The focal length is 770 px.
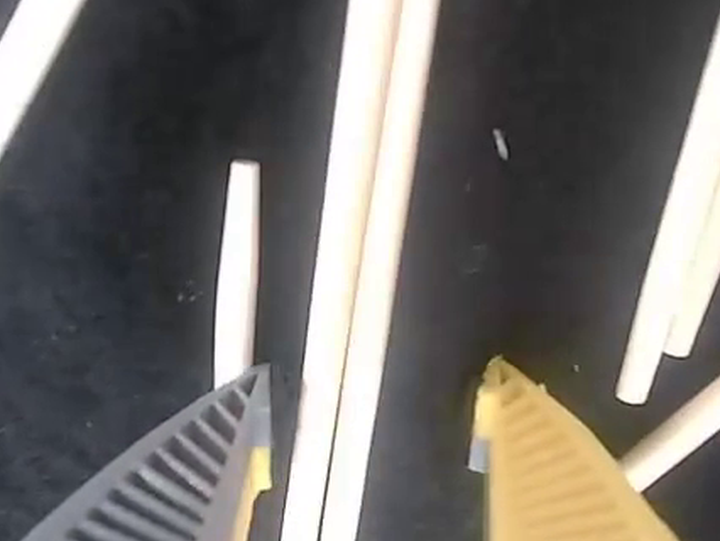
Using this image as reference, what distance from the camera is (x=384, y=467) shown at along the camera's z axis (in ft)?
0.44

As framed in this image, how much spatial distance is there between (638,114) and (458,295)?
0.121 ft

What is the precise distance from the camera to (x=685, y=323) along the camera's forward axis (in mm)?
120

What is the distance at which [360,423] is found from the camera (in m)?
0.13

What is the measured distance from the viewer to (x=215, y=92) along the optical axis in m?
0.11

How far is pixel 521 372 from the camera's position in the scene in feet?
0.41

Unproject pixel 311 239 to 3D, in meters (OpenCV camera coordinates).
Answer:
(-0.007, -0.005, 0.118)

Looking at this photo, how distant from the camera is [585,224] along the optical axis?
0.378ft

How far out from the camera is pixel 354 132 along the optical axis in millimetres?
111

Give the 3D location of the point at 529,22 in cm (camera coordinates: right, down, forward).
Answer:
(2.3, -3.4, 10.5)

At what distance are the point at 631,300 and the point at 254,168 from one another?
2.41 inches

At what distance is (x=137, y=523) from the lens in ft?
0.30

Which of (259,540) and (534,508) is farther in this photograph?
(259,540)

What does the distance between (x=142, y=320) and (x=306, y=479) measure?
40 mm

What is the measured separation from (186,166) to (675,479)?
0.312 ft

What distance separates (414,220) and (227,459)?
1.73 inches

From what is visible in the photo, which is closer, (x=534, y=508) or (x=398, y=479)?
(x=534, y=508)

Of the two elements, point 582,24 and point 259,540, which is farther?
point 259,540

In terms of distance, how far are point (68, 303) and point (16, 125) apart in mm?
29

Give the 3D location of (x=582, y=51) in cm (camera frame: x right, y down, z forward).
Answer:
(3.1, -3.0, 10.6)

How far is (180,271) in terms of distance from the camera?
121mm
